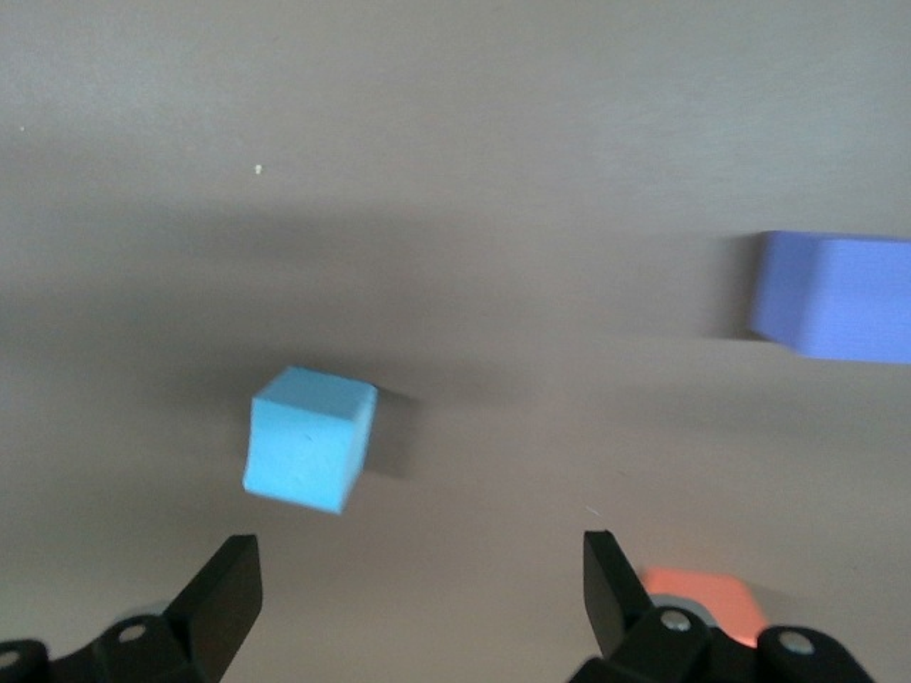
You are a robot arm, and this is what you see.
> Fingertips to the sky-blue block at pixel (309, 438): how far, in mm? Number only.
156
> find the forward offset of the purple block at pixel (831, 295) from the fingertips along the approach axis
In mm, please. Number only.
106
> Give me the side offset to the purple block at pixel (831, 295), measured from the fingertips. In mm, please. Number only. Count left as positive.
-191
